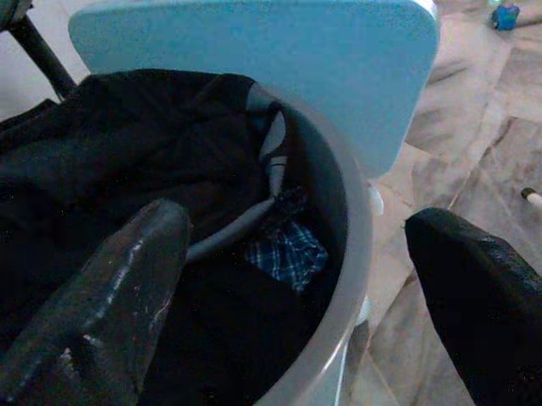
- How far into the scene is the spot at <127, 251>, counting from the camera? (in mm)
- Around 69 millimetres.
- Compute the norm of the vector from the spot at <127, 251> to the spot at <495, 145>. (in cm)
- Around 107.4 centimetres, point to point.
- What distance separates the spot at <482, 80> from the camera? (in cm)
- I'd say 104.8 centimetres.
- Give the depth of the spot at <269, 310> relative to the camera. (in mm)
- Roughly 225 millimetres from the viewpoint.
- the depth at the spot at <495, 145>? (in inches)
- 36.2 inches.
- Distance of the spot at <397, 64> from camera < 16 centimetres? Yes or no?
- No.
